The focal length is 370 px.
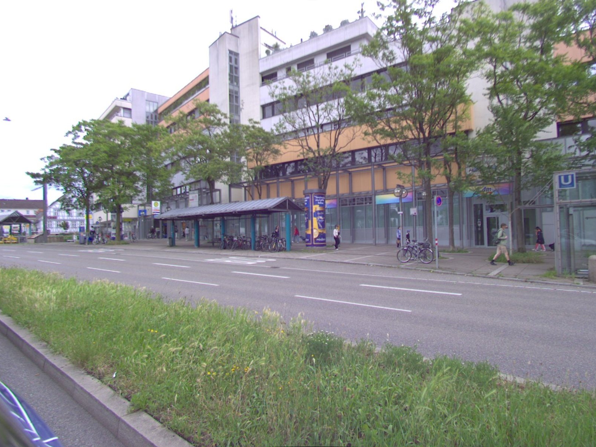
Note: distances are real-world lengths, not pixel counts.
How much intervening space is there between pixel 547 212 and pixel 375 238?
39.0 feet

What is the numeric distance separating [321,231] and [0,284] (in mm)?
18525

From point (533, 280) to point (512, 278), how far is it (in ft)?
2.07

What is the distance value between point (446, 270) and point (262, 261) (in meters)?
10.1

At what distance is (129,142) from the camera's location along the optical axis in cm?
4111

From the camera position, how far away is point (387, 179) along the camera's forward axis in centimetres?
3137

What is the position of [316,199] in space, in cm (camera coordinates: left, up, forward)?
(-129, 160, 2517)

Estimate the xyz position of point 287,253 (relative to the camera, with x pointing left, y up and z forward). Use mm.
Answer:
(688, -1976, 25296)

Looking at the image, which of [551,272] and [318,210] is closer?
[551,272]

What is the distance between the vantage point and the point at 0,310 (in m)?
6.38

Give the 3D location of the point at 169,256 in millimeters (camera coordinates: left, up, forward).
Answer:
(8944, -2216, 26398)

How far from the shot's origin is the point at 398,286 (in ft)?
36.8

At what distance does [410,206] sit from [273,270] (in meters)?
14.7

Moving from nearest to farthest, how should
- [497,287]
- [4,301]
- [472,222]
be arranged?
[4,301] < [497,287] < [472,222]

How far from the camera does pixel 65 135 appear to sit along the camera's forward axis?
3783cm

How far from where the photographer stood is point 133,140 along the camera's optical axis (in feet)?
129

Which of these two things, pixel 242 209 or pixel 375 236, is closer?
pixel 242 209

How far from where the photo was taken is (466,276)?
44.1ft

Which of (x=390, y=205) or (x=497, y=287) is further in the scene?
(x=390, y=205)

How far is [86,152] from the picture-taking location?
3614 centimetres

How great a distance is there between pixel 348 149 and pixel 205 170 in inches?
502

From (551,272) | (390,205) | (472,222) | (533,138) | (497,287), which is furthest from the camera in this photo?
(390,205)

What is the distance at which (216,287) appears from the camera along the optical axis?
10771mm
